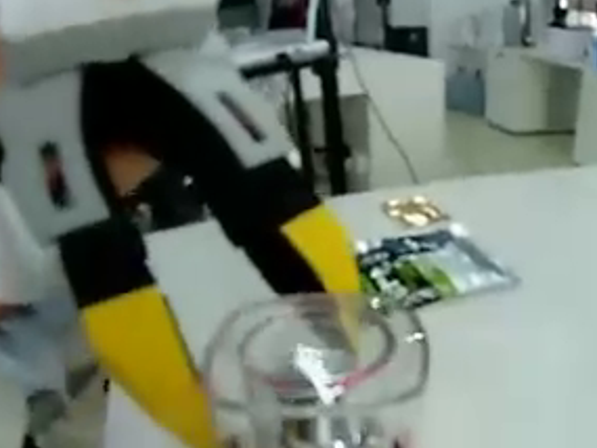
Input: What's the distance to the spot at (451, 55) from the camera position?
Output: Approx. 3997 mm
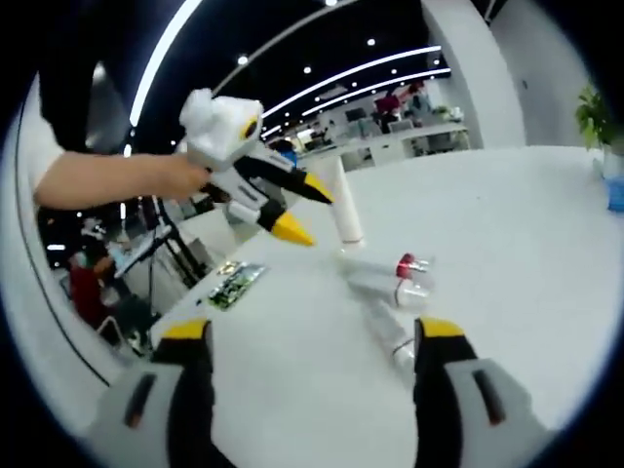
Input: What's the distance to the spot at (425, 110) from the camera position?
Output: Approx. 3131 mm
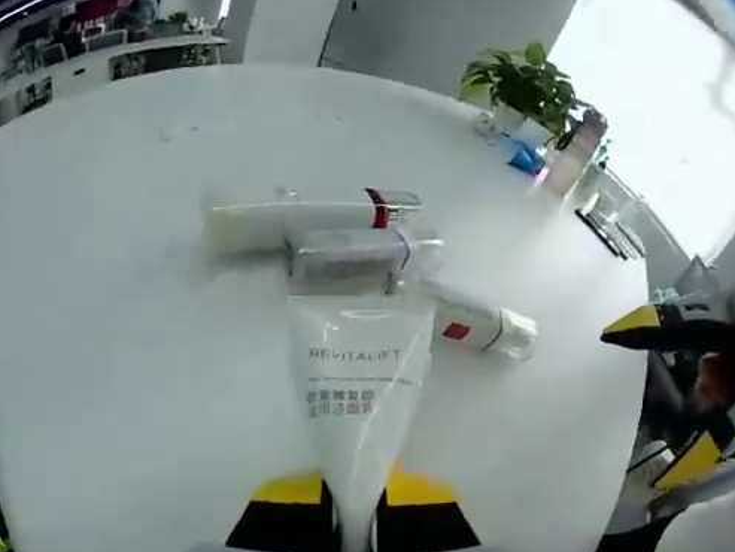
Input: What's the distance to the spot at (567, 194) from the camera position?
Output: Approx. 754 mm
